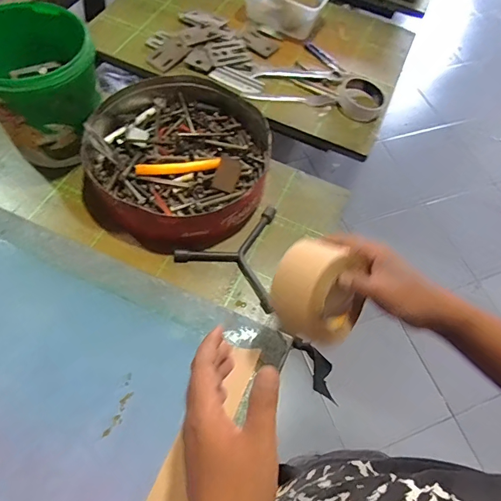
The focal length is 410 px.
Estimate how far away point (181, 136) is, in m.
0.58
